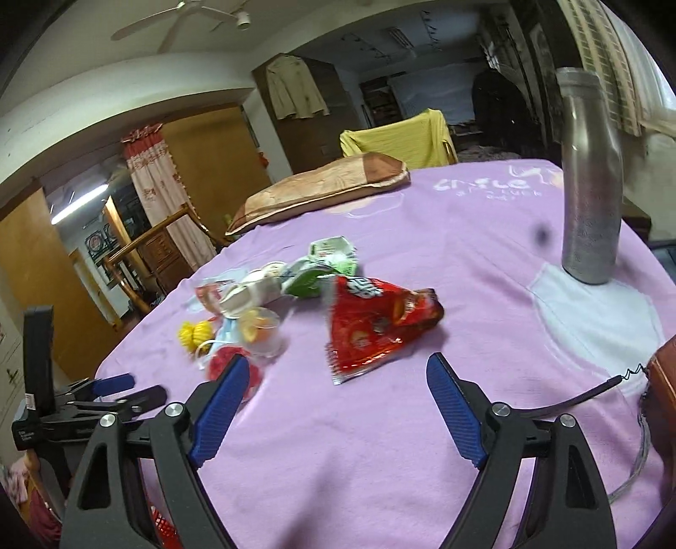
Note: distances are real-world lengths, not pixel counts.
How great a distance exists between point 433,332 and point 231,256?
559mm

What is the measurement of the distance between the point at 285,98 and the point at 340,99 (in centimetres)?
106.5

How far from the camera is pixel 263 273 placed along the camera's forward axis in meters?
0.319

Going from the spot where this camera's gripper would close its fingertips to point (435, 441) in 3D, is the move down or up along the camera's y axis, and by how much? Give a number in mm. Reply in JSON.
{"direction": "down", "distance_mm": 59}

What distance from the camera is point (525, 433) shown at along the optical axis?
0.056 meters

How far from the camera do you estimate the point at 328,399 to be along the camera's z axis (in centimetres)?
19.1

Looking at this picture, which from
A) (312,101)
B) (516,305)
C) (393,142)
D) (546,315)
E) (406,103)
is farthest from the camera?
(406,103)

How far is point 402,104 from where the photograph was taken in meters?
3.936

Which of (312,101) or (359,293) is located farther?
(312,101)

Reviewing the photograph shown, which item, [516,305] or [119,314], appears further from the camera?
[119,314]

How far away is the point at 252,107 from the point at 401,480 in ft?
9.917

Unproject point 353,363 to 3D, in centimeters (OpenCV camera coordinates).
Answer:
(1.1, 6.1, 20.3)

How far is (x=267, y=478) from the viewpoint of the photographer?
0.468ft

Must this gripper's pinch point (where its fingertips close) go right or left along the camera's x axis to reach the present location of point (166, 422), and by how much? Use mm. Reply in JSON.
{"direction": "left", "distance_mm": 57}

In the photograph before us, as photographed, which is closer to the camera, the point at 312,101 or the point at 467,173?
the point at 467,173

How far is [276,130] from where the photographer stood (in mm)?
2259

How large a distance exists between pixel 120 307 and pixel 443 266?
4.856 m

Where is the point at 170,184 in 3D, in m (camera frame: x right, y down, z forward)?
(-1.337, -0.812, 1.613)

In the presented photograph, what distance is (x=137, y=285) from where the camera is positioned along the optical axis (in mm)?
3122

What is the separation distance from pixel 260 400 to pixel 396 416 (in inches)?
4.87

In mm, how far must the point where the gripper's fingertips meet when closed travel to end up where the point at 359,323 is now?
78

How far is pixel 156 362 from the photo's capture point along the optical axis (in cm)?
32.3

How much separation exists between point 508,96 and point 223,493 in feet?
8.621

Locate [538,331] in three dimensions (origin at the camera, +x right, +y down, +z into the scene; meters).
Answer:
(0.161, 0.035, 0.163)

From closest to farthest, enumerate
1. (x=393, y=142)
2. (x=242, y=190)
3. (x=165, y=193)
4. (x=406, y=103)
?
(x=393, y=142) < (x=165, y=193) < (x=242, y=190) < (x=406, y=103)

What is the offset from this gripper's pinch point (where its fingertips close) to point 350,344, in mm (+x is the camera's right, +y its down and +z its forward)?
(7, 9, 75)

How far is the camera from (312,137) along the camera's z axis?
2.208 meters
